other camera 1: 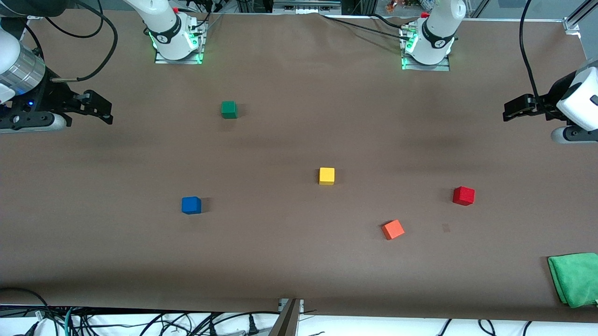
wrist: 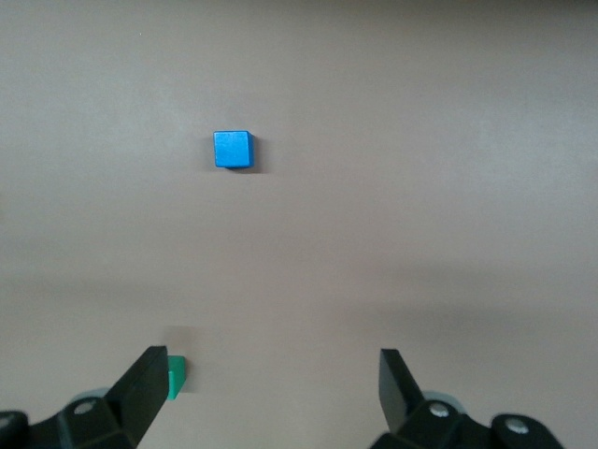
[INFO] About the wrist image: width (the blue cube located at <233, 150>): 5.5 cm
